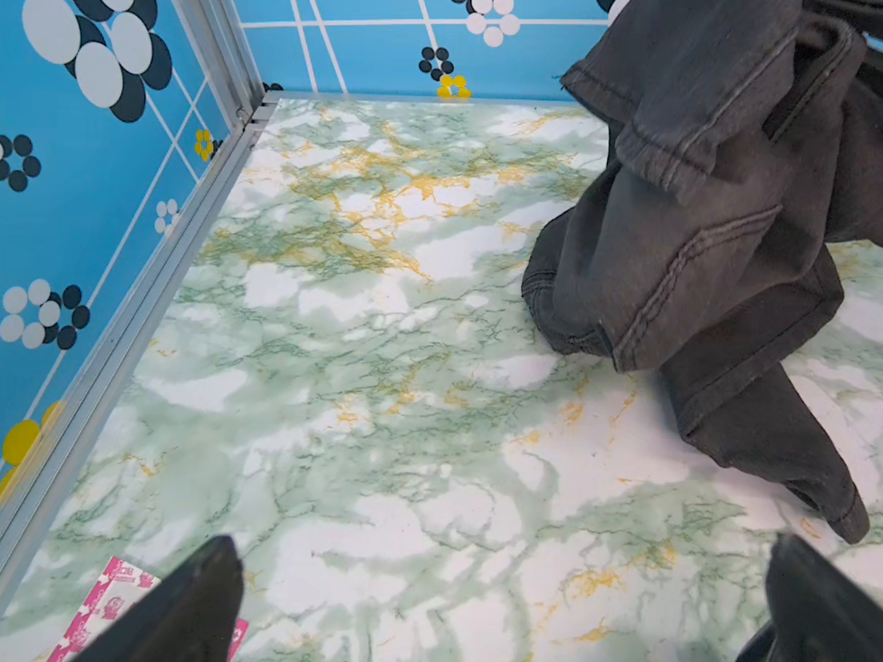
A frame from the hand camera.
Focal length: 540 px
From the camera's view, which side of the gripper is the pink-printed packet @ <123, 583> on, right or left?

left

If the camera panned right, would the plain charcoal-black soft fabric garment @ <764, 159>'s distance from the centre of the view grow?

no

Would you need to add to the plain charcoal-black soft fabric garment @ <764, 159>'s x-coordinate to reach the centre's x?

no

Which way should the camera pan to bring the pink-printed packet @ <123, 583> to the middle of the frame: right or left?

left

